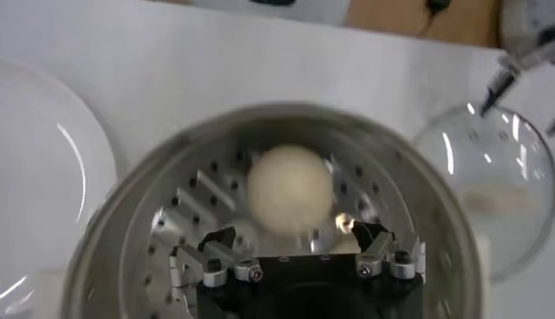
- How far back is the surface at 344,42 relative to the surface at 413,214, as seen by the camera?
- Looks like 13.7 centimetres.
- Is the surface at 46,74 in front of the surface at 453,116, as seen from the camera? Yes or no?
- yes
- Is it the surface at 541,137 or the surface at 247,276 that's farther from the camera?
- I'd go with the surface at 541,137.
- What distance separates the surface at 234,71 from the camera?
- Roughly 39.1 centimetres.
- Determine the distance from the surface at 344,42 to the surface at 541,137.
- Looks like 36.3 centimetres.
